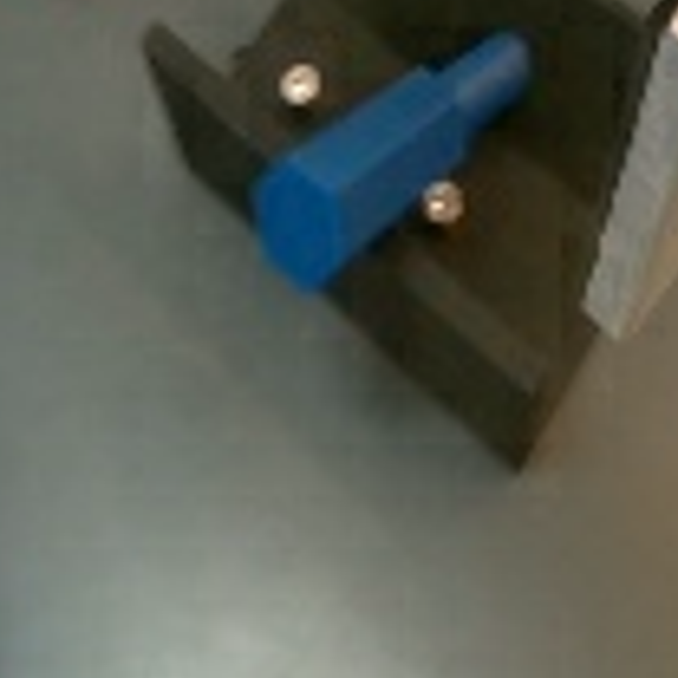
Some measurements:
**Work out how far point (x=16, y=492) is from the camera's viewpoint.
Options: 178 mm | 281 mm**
281 mm

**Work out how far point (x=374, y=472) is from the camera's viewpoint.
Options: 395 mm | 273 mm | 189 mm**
273 mm

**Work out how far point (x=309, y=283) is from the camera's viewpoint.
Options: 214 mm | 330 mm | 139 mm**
214 mm

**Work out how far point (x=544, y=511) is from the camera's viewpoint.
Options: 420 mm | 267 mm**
267 mm

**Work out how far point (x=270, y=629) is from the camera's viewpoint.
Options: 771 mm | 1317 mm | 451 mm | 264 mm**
264 mm

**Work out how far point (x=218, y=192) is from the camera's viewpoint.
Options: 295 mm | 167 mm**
295 mm

